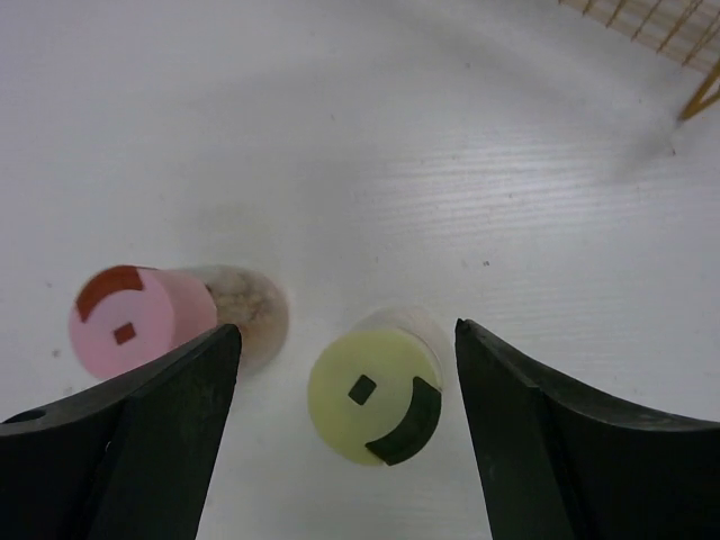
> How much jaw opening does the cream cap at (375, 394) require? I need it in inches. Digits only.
2
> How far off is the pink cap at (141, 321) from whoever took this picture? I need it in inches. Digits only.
6
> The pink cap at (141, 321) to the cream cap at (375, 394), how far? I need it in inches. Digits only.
4
